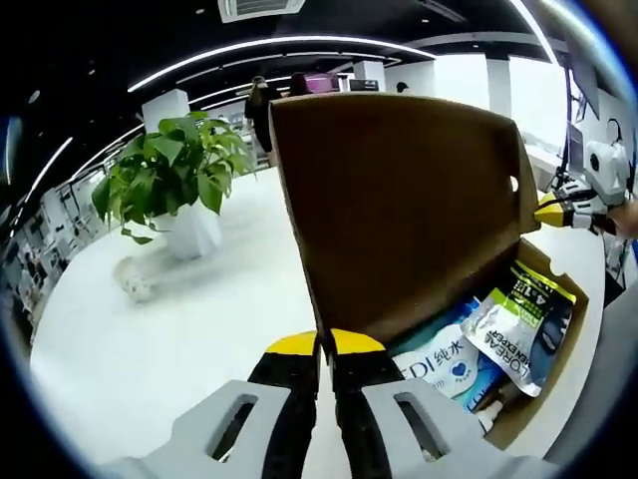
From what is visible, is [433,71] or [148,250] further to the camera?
[433,71]

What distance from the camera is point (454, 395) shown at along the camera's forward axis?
12.8 cm

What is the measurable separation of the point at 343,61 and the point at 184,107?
4754mm

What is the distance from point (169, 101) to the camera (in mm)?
3092

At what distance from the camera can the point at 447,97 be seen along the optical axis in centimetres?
386.5

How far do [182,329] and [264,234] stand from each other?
0.269 metres

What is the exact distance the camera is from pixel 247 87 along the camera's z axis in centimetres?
475.9

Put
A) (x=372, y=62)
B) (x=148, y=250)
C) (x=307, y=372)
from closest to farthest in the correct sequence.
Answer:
1. (x=307, y=372)
2. (x=148, y=250)
3. (x=372, y=62)

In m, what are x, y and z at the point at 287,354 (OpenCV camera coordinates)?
(-0.017, 0.051, 0.081)

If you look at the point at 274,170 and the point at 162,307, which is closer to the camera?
the point at 162,307

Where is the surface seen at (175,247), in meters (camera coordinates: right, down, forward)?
(-0.328, 0.021, 0.377)

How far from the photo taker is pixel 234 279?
34.3 cm

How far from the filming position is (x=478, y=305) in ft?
0.583

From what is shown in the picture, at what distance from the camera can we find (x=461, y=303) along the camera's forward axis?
19.1cm

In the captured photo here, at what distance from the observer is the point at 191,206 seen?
0.338 metres

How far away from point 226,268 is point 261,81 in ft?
8.862

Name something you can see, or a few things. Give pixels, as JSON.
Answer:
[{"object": "lid", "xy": [399, 199]}]

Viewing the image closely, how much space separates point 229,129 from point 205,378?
0.486m
